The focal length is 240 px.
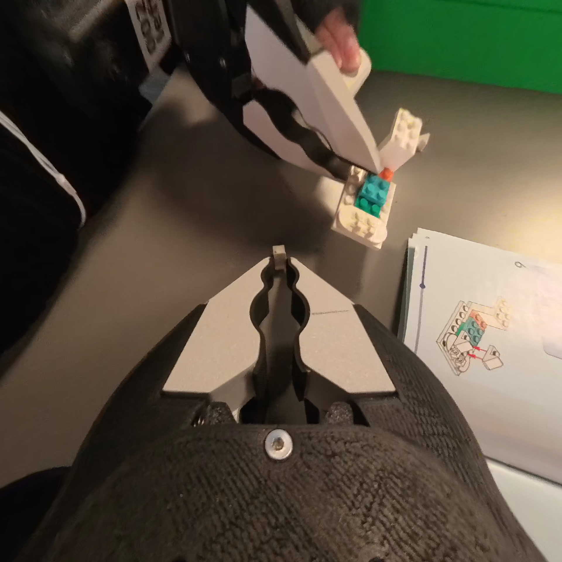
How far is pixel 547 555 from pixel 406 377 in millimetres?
141

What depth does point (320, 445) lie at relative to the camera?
0.050 meters

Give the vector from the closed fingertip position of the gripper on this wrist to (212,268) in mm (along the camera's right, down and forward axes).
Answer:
(-46, 5, 6)

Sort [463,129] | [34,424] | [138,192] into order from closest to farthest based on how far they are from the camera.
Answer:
[34,424] < [138,192] < [463,129]

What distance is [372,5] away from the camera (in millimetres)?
179

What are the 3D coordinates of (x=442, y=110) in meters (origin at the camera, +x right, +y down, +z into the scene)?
(0.141, -0.149, 0.206)

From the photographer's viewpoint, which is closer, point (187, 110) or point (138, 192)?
point (138, 192)

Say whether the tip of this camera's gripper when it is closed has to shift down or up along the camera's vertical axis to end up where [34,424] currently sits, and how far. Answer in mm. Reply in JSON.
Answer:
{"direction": "down", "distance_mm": 92}

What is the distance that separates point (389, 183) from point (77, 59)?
167 mm

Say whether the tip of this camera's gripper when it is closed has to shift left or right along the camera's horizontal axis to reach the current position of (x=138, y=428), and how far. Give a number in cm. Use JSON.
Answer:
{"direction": "left", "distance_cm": 3.4}

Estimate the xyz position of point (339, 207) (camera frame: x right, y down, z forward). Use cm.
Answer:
(3.4, -4.3, 13.7)

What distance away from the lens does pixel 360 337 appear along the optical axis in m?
0.081

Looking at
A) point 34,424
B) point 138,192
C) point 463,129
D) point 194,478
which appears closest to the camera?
point 194,478

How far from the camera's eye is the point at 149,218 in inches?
6.69

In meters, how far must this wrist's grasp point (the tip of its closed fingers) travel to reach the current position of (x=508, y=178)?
0.193

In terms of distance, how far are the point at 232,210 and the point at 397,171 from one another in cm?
13.2

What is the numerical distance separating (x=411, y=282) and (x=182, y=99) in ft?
0.783

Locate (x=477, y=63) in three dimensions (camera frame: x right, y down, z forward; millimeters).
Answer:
(167, -186, 201)

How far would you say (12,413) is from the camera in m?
0.131

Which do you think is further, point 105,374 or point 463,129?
point 463,129

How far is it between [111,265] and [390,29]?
11.05 inches

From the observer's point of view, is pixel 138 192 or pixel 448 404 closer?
pixel 448 404

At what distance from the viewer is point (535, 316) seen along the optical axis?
0.131 metres

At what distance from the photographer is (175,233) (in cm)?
16.7

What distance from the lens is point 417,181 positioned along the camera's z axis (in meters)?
0.183

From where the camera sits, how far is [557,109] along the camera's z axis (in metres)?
0.208

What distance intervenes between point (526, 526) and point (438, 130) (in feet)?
0.856
